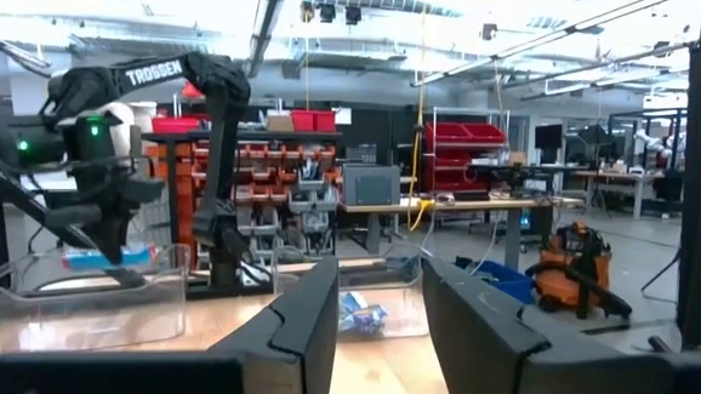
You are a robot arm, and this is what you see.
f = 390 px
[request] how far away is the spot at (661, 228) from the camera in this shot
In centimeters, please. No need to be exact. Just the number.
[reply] 519
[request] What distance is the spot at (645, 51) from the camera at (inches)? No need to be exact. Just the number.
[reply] 203
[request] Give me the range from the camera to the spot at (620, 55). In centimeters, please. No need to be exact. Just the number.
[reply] 533
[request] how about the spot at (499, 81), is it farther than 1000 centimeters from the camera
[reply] No.
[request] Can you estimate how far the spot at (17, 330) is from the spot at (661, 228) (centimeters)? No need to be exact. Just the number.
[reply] 653
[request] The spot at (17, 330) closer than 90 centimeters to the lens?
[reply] Yes.
